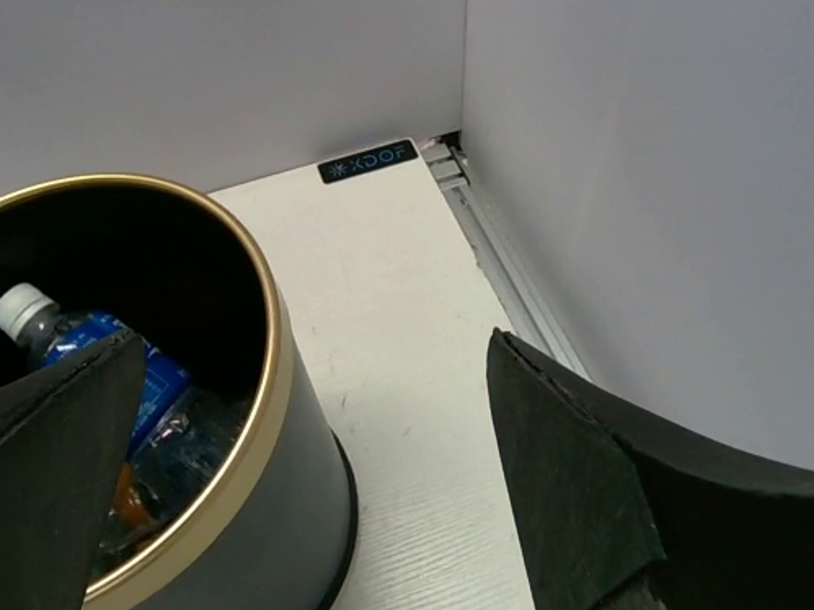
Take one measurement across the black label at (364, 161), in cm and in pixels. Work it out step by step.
True size ≈ 11.0 cm
Edge pixels: (321, 174), (415, 147)
Size in the image = √((415 − 321)² + (174 − 147)²) = 98 px
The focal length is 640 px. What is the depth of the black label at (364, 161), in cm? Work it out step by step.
Distance from the camera = focal length × true size / size in the image = 640 × 11.0 / 98 = 71.8 cm
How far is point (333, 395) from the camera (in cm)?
55.6
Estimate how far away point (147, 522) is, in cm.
42.5
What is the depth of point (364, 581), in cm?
46.5
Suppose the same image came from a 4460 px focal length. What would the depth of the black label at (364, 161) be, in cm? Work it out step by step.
Distance from the camera = focal length × true size / size in the image = 4460 × 11.0 / 98 = 500.6 cm
